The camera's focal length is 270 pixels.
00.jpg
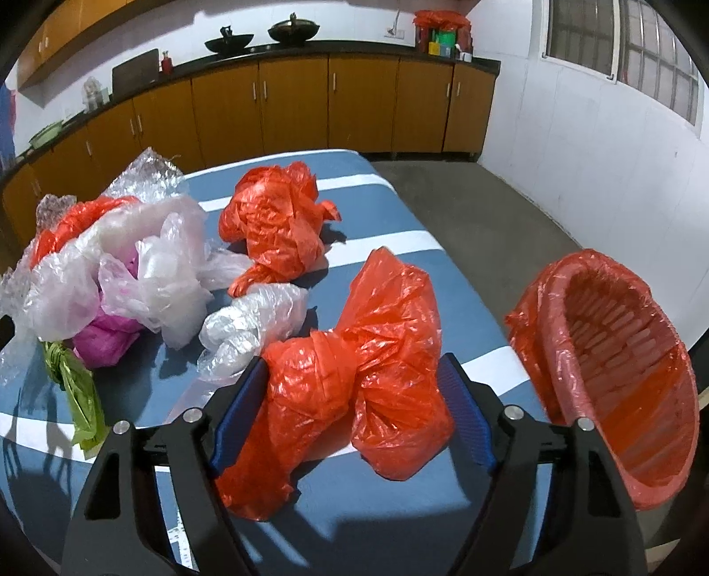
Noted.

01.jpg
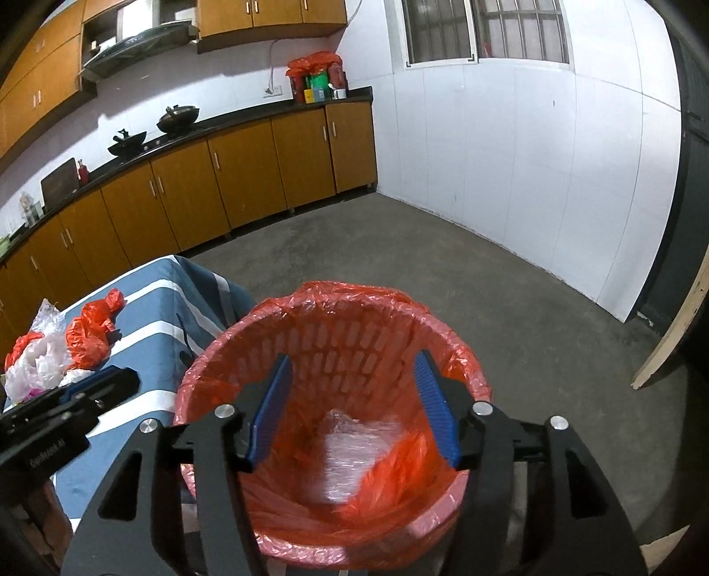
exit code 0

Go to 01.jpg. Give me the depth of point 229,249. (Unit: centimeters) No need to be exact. around 158 cm
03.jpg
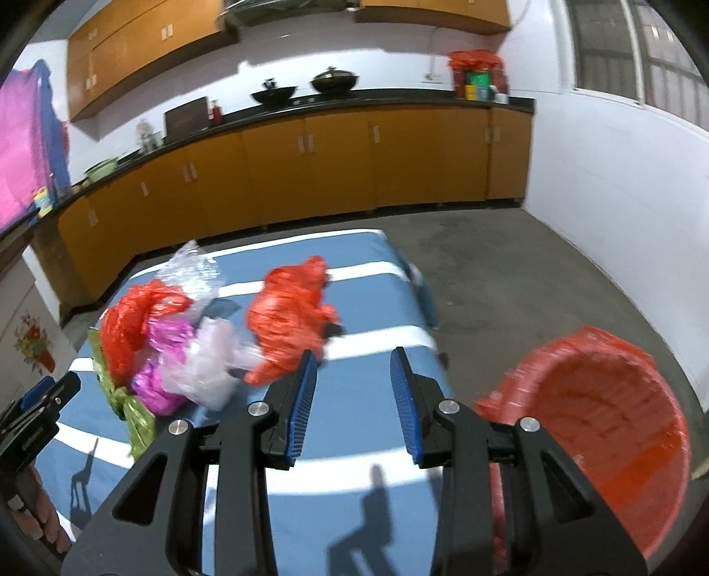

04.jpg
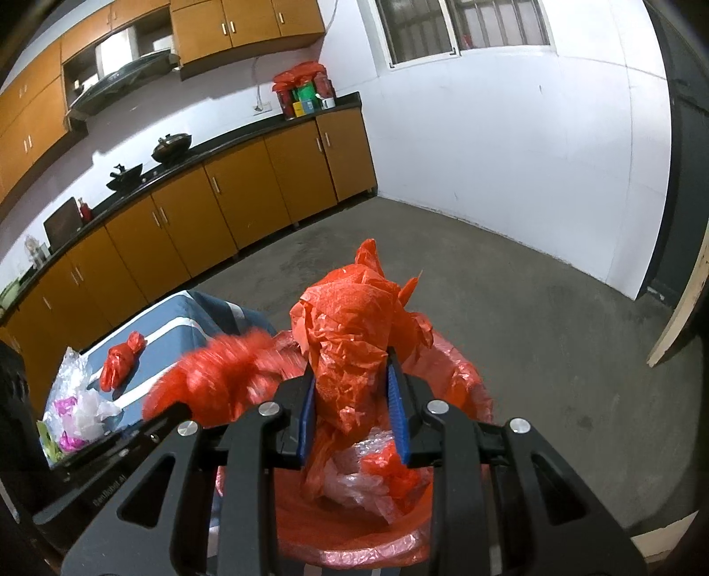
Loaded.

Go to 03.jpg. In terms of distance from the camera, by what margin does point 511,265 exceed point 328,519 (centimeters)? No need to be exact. around 105 cm
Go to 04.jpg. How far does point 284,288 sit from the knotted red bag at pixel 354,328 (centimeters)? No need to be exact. around 130 cm
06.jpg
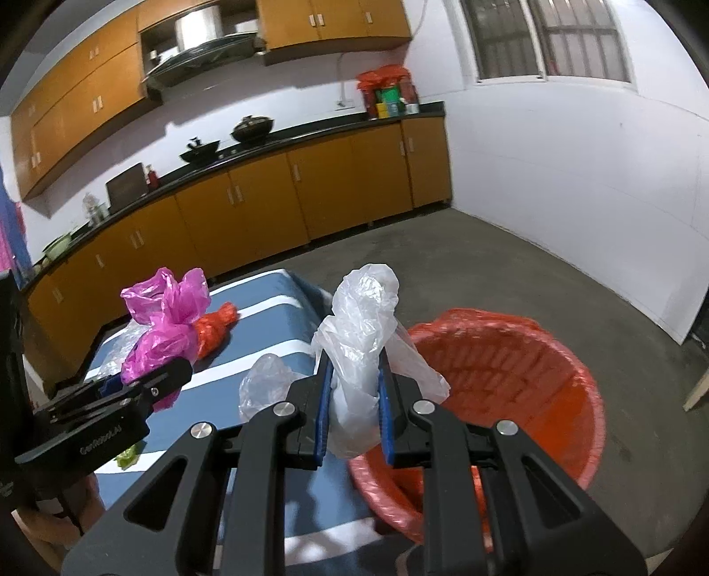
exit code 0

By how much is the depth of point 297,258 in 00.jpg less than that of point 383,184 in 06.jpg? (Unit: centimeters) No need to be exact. 160 cm
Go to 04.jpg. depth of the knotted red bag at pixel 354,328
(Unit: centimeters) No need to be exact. around 10 cm
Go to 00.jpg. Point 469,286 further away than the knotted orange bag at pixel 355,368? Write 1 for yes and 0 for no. 1
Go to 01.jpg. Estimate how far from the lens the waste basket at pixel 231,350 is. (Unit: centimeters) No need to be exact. around 27 cm
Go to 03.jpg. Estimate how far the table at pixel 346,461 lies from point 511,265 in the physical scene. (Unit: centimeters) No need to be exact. around 131 cm
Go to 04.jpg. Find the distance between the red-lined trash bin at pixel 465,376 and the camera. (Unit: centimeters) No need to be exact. around 24 cm
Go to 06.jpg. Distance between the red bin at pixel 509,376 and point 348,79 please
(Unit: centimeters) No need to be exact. around 236 cm
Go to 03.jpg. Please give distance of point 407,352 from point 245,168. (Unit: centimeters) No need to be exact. around 156 cm
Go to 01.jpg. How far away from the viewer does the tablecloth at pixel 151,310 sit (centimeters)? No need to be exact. around 33 cm
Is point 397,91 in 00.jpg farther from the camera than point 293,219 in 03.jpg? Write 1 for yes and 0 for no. 0
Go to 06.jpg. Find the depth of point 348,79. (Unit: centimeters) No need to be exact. around 178 cm
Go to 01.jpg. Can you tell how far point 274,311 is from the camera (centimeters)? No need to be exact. around 30 cm
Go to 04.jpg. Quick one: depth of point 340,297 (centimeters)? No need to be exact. around 10 cm
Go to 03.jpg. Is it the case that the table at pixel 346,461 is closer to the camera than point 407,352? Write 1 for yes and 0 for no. 1
